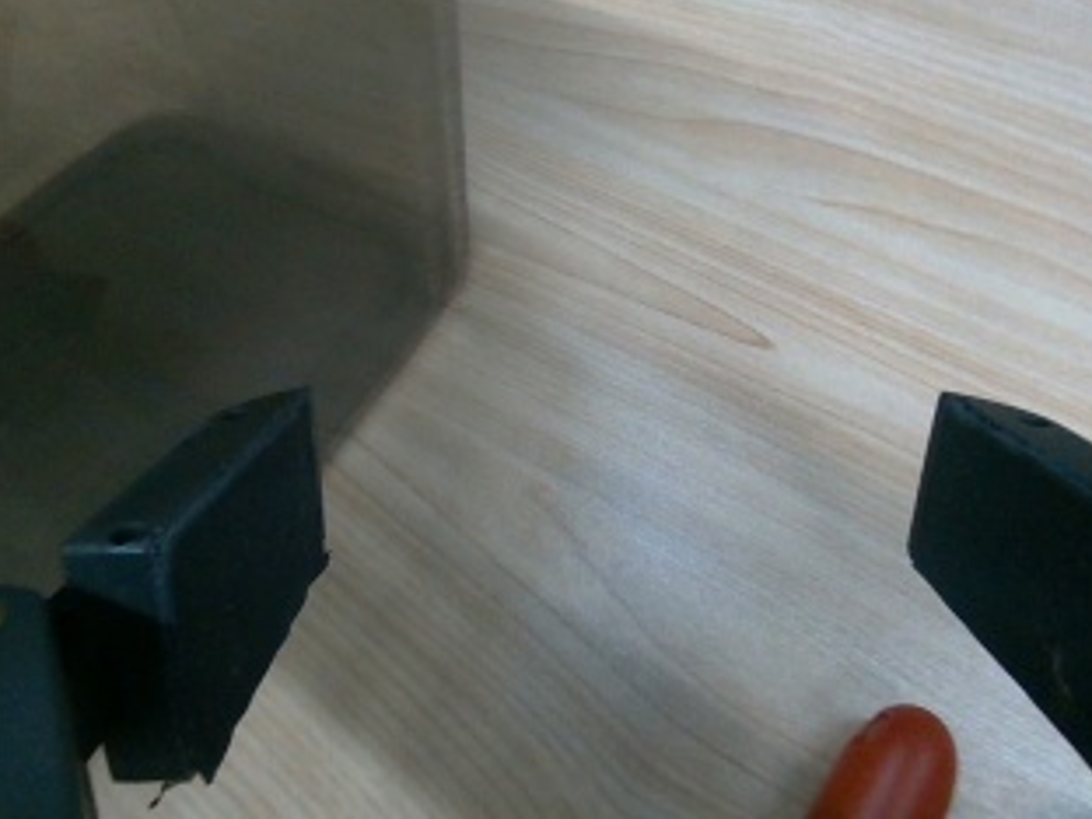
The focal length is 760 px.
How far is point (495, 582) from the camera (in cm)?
14.7
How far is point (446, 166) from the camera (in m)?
0.206
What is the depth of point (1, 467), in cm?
16.6
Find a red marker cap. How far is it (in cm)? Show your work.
Position in the image: (890, 768)
Edges: (838, 761), (957, 761)
Apparent size = 957 - 838 = 119 px
True size ≈ 1.7 cm
Depth = focal length × true size / apparent size = 760 × 1.7 / 119 = 10.9 cm
